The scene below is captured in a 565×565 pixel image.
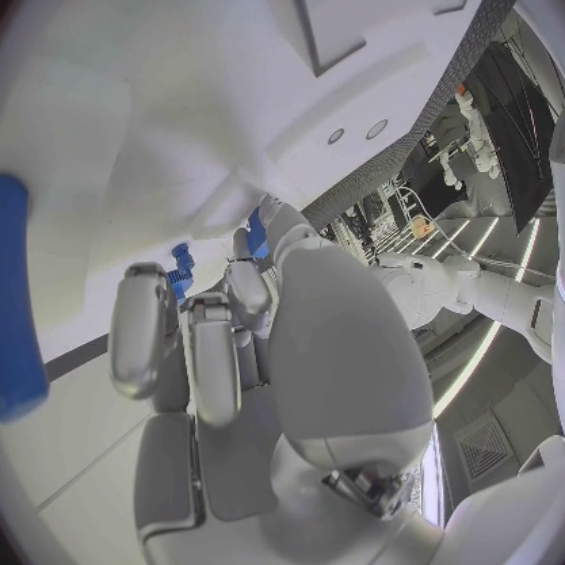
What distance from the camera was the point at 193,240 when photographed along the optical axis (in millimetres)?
138

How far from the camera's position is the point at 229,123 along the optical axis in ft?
0.219

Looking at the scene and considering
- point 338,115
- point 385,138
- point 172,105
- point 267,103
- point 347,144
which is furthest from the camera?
point 385,138

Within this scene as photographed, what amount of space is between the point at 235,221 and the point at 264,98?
8.9 cm

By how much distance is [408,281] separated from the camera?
0.246 meters

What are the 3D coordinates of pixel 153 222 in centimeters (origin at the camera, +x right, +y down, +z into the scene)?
(-7.4, -2.7, 8.8)

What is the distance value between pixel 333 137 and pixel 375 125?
49mm

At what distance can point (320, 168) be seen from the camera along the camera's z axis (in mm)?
147

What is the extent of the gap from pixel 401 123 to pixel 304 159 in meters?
0.138

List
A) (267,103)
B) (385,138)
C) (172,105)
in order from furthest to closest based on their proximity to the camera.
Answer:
(385,138) → (267,103) → (172,105)

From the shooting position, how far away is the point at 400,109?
0.110 meters

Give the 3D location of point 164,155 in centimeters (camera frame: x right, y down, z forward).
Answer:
(-4.9, -4.1, 5.9)

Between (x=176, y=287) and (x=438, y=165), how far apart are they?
376.0 centimetres

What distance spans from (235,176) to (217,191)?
0.013 m

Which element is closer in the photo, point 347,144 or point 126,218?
point 126,218

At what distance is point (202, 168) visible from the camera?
81 mm

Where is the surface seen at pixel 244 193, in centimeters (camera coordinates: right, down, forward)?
(-2.6, -4.8, 11.7)

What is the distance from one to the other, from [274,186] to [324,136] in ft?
0.162

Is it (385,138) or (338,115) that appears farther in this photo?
(385,138)

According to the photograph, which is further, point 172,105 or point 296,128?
point 296,128

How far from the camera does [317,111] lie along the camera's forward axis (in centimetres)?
8.4

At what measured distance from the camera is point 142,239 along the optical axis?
92 mm

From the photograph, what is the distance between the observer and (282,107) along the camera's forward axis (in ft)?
0.241
